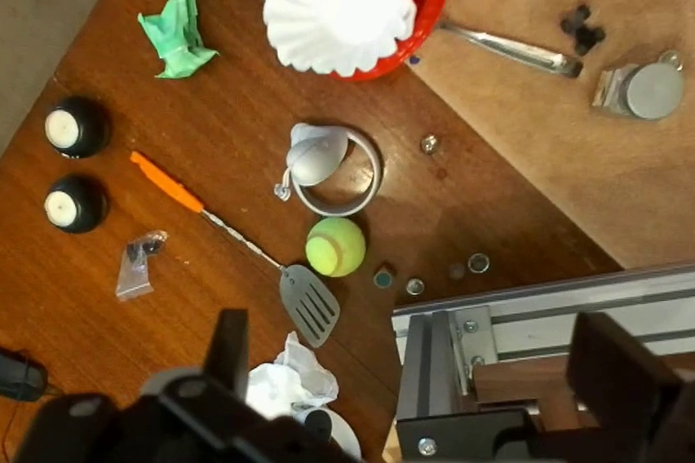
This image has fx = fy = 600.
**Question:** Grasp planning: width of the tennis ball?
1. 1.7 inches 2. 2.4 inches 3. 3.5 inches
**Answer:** 2

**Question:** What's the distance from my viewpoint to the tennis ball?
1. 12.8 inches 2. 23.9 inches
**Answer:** 2

